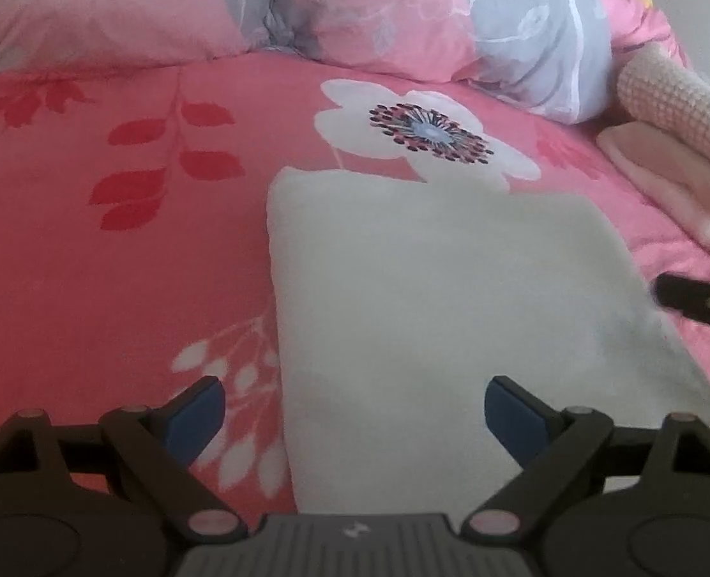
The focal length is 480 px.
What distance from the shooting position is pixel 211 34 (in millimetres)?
443

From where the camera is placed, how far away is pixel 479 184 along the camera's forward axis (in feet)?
1.361

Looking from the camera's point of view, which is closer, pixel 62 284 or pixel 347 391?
pixel 347 391

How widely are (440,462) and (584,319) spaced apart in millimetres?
125

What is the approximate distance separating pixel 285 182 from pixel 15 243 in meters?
0.169

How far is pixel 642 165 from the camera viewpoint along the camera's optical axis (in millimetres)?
562

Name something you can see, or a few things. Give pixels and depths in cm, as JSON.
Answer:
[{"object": "folded white garment", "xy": [453, 321], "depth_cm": 21.0}]

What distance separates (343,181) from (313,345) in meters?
0.130

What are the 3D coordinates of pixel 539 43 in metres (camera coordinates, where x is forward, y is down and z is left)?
(0.526, -0.316, -0.241)

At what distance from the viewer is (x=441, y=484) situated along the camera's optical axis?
0.497ft

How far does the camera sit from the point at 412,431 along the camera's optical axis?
0.166m

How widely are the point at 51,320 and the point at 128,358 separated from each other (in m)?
0.046

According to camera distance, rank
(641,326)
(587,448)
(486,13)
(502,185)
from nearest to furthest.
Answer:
(587,448) → (641,326) → (502,185) → (486,13)

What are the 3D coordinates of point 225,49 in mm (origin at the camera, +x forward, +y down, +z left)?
(473, -267, 147)

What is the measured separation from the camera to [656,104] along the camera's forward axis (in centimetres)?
49.7

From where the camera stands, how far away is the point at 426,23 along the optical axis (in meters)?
0.487

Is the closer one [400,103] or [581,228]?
[581,228]

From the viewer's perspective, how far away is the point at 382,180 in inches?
11.70
